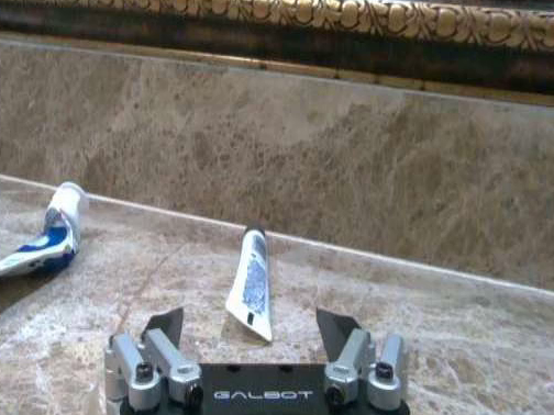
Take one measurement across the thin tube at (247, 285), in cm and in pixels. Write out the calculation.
Real size ≈ 2.8 cm
Endpoints: (232, 286), (268, 285)
Size in the image = sqrt((268 - 232)^2 + (286 - 285)^2) = 36 px
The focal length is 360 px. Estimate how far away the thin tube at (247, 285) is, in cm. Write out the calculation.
Depth = focal length * real size / size in the image = 360 * 2.8 / 36 = 28.0 cm
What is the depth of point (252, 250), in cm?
29.5
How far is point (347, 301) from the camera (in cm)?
28.3
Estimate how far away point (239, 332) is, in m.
0.237
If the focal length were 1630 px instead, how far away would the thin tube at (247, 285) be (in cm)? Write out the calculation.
Depth = focal length * real size / size in the image = 1630 * 2.8 / 36 = 126.8 cm
